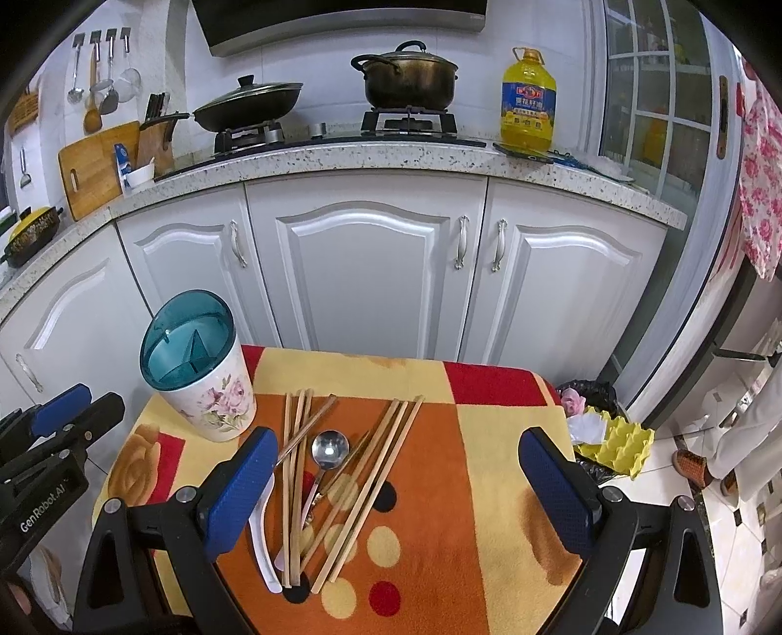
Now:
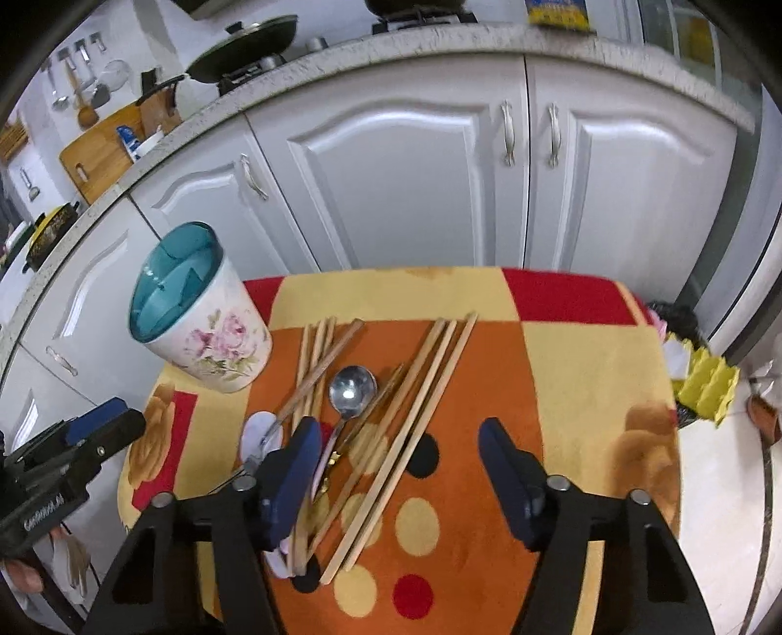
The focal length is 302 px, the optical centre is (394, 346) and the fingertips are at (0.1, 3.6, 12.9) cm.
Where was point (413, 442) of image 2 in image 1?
[377, 487]
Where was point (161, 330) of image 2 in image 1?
[183, 384]
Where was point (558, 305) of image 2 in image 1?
[485, 392]
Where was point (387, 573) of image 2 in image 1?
[363, 581]
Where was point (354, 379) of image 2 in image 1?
[332, 440]
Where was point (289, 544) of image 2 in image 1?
[285, 563]
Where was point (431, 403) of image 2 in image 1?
[390, 460]
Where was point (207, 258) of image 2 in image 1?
[213, 325]
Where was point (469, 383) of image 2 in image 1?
[417, 447]
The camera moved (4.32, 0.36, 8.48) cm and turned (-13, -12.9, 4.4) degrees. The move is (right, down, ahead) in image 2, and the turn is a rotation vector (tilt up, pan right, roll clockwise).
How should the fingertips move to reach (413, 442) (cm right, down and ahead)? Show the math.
Match in image 1: (377, 487)
Lens distortion: small
With the camera's turn undone = (377, 487) rotated by (13, 12.9, -4.4) degrees = (452, 410)
Disparity in x = 452 − 413 = 39 px
Pixels from centre = 452 − 394 = 58 px
Depth = (focal length × move right − pixels from centre × move ahead) / disparity = (302 × 4.32 − 58 × 8.48) / 39 = (1304.64 − 491.84) / 39 = 812.8 / 39 = 20.8 cm
Right of the camera ≈ 1.3 cm
Down from the camera ≈ 6.8 cm
Offset = (right, down, depth) − fingertips = (1.3, 6.8, 20.8) − (0.1, 3.6, 12.9) = (1.2, 3.2, 7.9) cm
If I closed now, would that point be between the fingertips? no
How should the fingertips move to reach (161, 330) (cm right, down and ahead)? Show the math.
Match in image 1: (183, 384)
Lens distortion: too large to triangulate
Depth ≈ 18.1 cm
Right of the camera ≈ -17.9 cm
Down from the camera ≈ -1.2 cm
Offset = (right, down, depth) − fingertips = (-17.9, -1.2, 18.1) − (0.1, 3.6, 12.9) = (-18.0, -4.8, 5.2) cm
If I closed now, would that point be between the fingertips? no
